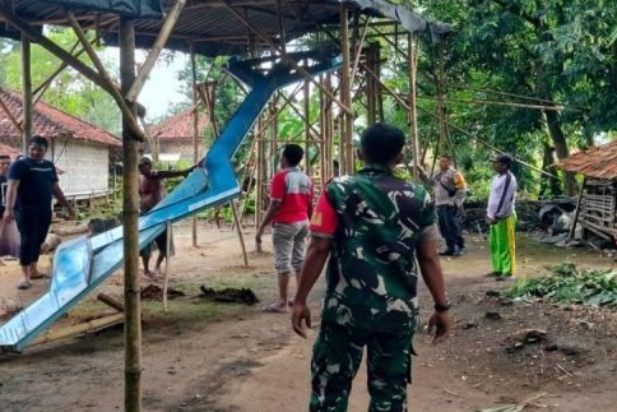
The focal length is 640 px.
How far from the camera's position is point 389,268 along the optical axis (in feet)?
9.11

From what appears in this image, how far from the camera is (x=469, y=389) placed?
4390mm

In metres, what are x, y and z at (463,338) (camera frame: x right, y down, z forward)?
(1.31, 1.12, 5.53)

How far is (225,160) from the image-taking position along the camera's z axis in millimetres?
6929

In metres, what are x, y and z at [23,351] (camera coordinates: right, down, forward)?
(-2.21, 1.13, 4.92)

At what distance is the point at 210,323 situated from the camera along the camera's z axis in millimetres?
5966

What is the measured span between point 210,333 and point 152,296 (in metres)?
1.63

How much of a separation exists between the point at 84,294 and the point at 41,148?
2.41m

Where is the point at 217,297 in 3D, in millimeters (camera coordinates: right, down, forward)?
(-996, 994, 6953)

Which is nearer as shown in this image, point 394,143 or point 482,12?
point 394,143

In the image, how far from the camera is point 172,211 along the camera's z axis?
6.00 m

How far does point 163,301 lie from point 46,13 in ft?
10.2

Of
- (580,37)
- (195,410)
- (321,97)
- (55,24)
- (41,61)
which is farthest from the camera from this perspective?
(41,61)

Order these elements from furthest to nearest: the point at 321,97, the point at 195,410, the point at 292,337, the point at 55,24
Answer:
the point at 321,97 > the point at 55,24 > the point at 292,337 > the point at 195,410

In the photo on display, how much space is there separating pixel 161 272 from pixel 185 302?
1.63 metres

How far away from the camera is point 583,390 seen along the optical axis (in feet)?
13.9

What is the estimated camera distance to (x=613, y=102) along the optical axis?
42.4ft

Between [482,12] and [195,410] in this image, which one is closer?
[195,410]

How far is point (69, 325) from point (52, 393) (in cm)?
141

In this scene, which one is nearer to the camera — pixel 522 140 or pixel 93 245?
pixel 93 245

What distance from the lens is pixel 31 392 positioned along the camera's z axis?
4.08 m

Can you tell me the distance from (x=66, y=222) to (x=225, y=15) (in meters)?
9.83

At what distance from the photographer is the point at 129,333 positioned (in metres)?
3.27
